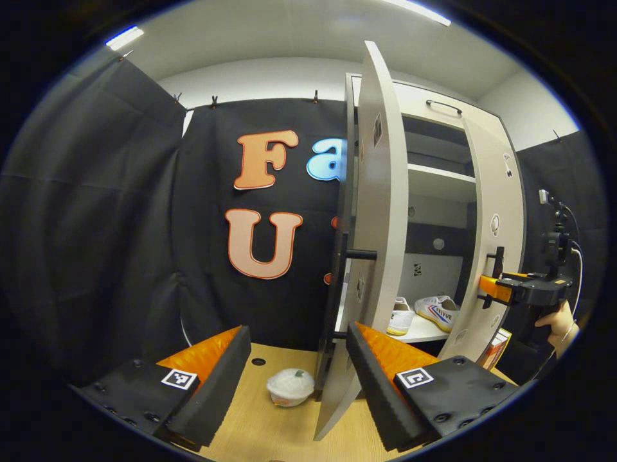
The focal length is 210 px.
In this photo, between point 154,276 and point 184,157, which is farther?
point 184,157

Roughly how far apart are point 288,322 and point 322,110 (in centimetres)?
123.3

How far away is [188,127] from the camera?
84.6 cm

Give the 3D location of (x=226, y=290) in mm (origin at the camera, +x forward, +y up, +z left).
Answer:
(881, -324, 386)

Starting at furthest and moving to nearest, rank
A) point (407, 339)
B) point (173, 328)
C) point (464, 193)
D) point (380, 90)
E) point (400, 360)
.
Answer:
point (173, 328) → point (464, 193) → point (407, 339) → point (380, 90) → point (400, 360)

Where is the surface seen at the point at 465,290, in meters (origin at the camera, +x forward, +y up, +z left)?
(0.597, -0.257, -0.618)

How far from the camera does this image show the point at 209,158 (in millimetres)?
889

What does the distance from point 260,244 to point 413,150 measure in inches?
30.49

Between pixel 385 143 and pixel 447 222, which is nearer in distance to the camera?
pixel 385 143

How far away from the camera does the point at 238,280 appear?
0.885 metres

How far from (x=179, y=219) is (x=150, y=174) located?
279mm

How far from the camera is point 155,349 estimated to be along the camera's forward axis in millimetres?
554

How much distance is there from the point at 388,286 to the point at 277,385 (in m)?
0.512

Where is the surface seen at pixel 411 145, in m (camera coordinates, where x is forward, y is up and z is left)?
(0.622, 0.352, -0.379)

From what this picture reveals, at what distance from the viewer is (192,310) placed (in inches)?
31.18

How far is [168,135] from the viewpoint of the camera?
726 millimetres

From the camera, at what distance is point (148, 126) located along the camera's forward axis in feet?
1.930

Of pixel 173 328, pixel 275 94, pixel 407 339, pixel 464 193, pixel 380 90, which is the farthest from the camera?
pixel 275 94

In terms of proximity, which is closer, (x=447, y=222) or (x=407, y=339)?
(x=407, y=339)

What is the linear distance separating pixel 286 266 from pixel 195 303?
0.492 metres

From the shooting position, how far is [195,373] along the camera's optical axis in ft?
0.227

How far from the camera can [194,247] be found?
33.08 inches

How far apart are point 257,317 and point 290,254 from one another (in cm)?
39.5
